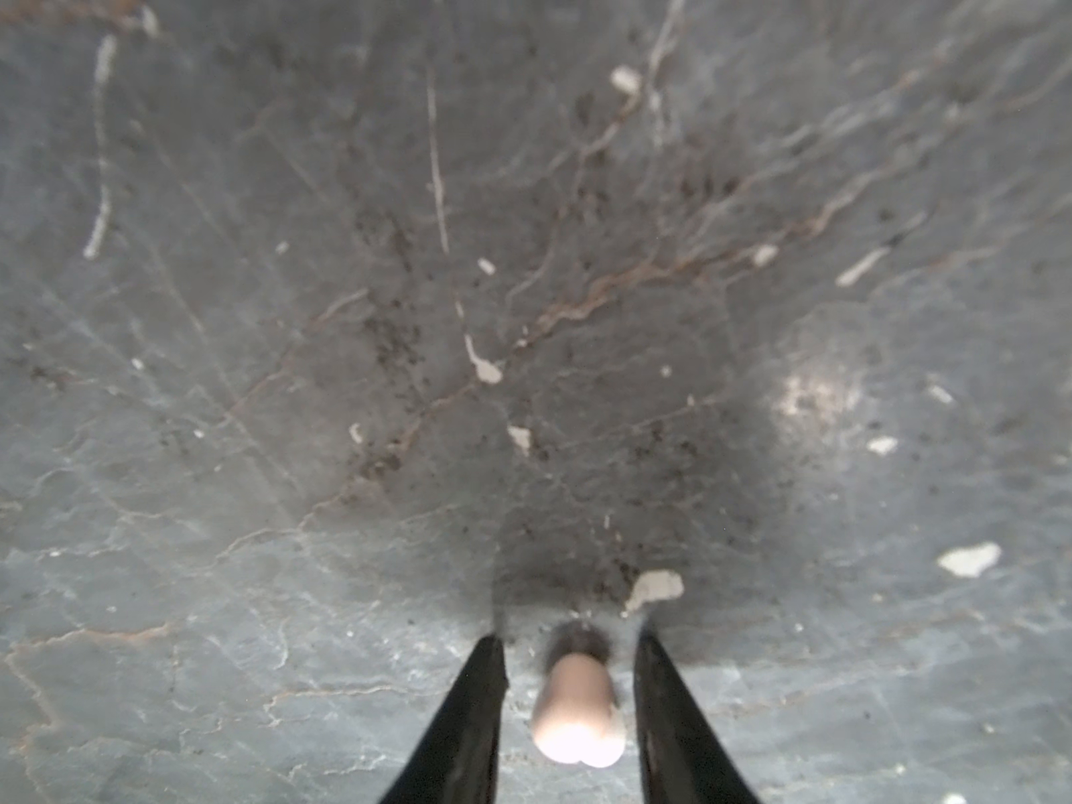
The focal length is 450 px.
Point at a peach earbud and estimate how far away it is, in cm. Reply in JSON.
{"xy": [579, 710], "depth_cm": 9.0}
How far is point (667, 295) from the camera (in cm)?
6.2
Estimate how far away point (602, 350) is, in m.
0.067
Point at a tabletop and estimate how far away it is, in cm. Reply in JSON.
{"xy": [232, 418], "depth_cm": 8.3}
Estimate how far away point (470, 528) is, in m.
0.087
